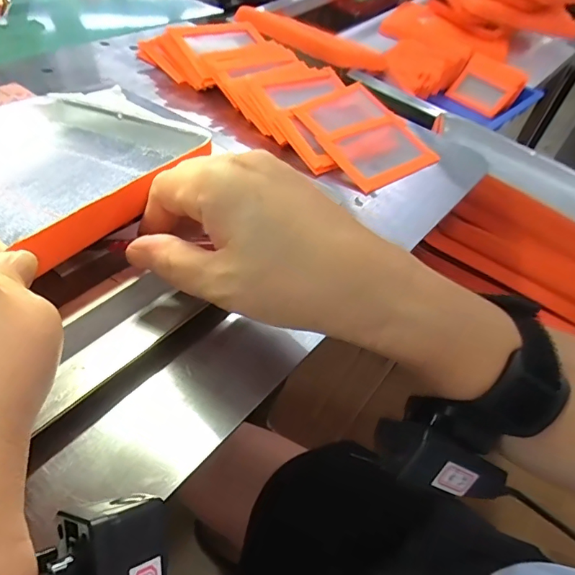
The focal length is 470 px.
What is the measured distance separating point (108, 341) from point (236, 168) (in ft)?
0.339

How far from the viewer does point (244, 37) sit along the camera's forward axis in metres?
0.507

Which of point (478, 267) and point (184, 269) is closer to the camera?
point (184, 269)

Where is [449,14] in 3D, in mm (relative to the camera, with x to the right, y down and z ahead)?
(362, -611, 1152)

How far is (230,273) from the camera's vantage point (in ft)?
0.651

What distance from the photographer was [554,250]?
0.531 metres

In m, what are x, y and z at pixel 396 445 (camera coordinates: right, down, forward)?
(0.052, 0.077, 0.228)

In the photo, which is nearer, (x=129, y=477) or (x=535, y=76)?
(x=129, y=477)

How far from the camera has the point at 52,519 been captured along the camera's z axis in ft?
0.559

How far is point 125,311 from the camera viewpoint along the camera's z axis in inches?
9.19

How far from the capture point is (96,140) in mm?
329

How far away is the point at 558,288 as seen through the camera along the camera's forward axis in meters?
0.560

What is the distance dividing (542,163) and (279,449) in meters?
0.480

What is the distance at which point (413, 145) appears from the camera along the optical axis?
43.9 cm

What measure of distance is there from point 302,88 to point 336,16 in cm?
99.5

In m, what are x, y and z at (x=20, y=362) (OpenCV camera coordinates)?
(-0.076, 0.021, 0.129)

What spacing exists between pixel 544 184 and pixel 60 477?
2.130 ft

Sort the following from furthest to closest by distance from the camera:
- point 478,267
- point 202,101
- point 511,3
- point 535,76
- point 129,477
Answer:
1. point 535,76
2. point 511,3
3. point 478,267
4. point 202,101
5. point 129,477

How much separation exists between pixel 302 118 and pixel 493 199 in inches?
8.98

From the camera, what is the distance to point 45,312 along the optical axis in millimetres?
152

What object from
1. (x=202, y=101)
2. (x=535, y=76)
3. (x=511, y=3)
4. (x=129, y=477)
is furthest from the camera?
(x=535, y=76)

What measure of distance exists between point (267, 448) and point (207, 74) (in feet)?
1.224

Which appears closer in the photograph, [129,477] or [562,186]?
[129,477]
